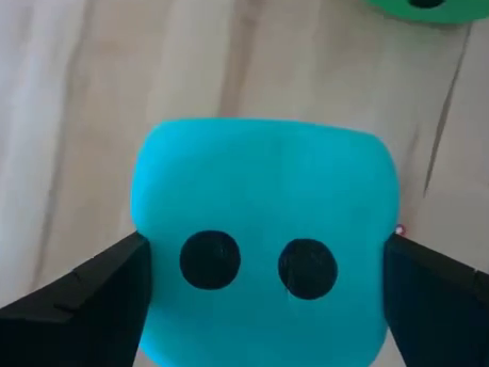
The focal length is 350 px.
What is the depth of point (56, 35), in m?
0.221
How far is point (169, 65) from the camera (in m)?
0.214
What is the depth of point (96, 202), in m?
0.221
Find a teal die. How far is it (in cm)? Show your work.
Position in the image: (264, 202)
Opposite edges: (151, 243), (382, 243)
Size in the image = 382 − 151 = 231 px
Real size ≈ 6.4 cm
Distance = focal length × real size / size in the image = 350 × 6.4 / 231 = 9.7 cm
